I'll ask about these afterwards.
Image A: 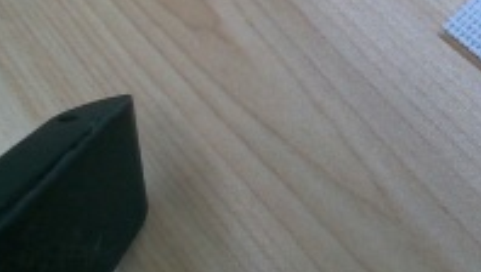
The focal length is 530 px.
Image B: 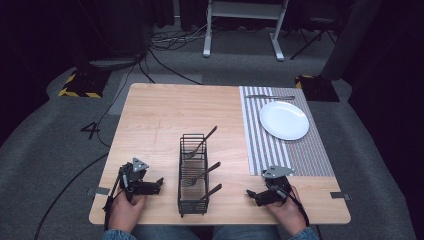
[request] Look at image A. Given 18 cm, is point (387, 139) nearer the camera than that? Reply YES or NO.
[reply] YES
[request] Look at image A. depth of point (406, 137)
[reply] I'd say 9.9 cm.
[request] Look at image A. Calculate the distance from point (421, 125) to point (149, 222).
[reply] It's about 5.4 cm.
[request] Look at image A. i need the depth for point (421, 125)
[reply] Somewhere near 10.0 cm.
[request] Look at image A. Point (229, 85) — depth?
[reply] Point (229, 85) sits about 11.0 cm away.
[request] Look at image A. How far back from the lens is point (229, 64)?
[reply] Its depth is about 11.2 cm.
